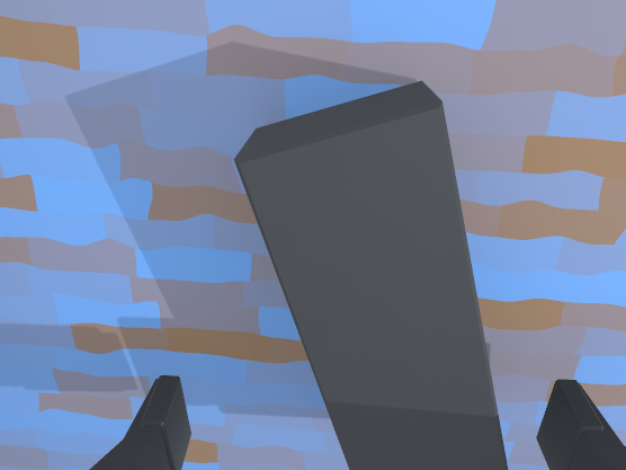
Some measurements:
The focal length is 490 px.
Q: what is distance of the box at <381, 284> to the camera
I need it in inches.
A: 4 in
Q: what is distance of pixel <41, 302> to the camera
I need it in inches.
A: 5 in
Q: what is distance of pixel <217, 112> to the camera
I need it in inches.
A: 4 in
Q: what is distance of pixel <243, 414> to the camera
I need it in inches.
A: 6 in
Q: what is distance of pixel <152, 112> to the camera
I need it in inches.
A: 4 in
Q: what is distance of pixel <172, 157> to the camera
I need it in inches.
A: 5 in
